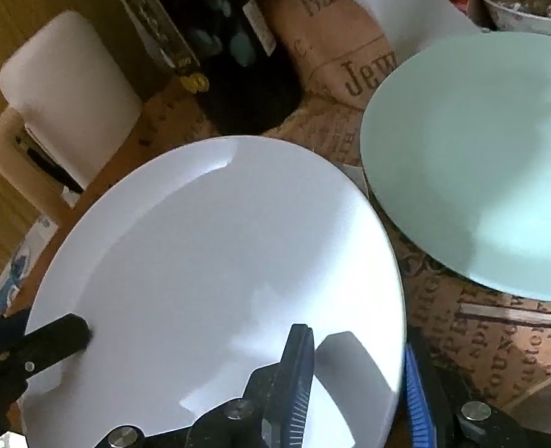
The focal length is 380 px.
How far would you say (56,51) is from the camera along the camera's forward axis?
0.203 metres

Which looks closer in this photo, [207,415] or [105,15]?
[207,415]

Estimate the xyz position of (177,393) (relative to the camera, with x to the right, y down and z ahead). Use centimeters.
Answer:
(-4.4, 7.0, 14.7)

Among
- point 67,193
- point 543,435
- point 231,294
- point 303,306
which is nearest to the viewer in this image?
point 543,435

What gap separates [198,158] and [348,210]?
0.295ft

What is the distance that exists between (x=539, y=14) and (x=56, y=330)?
33.1cm

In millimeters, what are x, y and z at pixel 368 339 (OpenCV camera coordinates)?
(27, 35, 110)

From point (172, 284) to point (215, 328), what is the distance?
0.116 ft

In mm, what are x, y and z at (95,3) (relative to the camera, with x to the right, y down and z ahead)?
(-163, -185, 260)

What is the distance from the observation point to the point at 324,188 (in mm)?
145

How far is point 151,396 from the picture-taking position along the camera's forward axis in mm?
150

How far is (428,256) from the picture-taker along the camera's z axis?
0.497 ft

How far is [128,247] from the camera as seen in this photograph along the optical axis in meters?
0.195

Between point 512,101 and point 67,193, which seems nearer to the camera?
point 512,101

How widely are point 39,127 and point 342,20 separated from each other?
21.5 centimetres

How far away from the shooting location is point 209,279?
167 mm

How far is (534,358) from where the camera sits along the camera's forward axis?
0.355 feet

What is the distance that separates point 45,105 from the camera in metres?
0.217

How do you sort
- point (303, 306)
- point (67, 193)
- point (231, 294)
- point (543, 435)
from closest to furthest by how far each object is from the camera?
point (543, 435), point (303, 306), point (231, 294), point (67, 193)

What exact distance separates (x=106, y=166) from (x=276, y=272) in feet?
0.606

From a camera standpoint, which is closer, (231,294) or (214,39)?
(231,294)

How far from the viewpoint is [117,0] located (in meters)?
0.270

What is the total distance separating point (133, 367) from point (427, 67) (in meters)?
0.230
